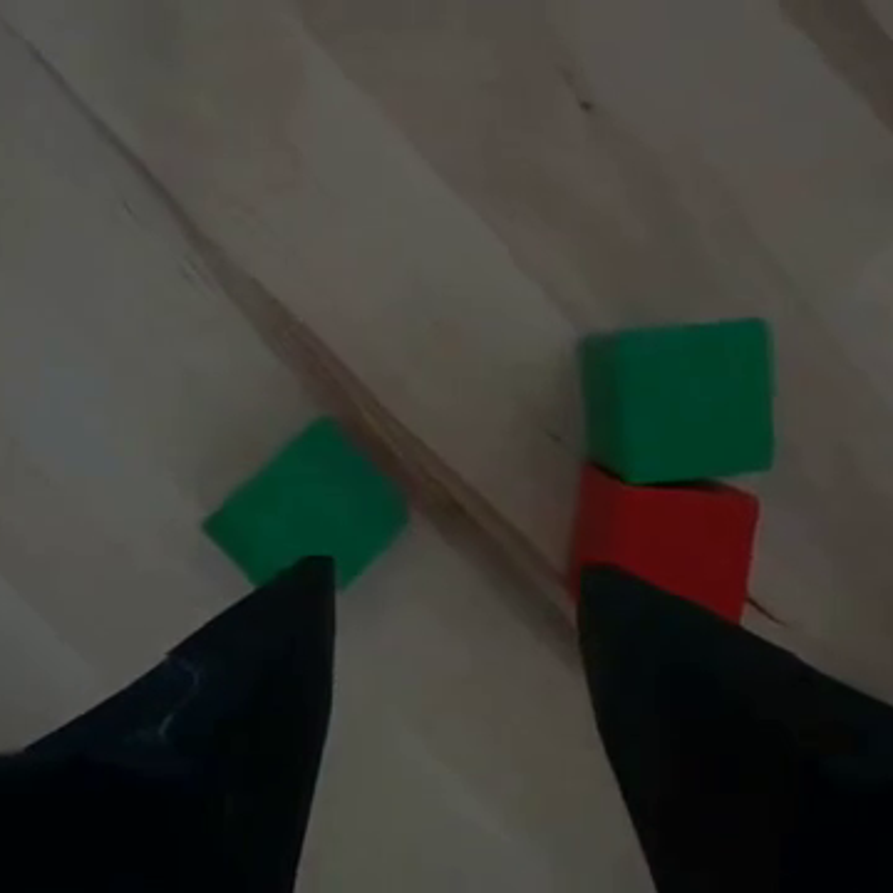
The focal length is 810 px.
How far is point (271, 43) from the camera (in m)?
0.18
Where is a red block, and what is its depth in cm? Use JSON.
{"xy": [661, 544], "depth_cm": 15.9}
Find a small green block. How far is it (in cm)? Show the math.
Location: (311, 504)
Opposite edges: (249, 576), (373, 461)
Apparent span = √((373 - 249)² + (576 - 461)²) = 169 px
Real span ≈ 3.7 cm
Depth = focal length · real span / apparent span = 810 · 3.7 / 169 = 17.7 cm
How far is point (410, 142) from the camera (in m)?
0.18
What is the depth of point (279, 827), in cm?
7.6
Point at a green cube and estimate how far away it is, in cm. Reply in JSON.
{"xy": [678, 400], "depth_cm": 15.6}
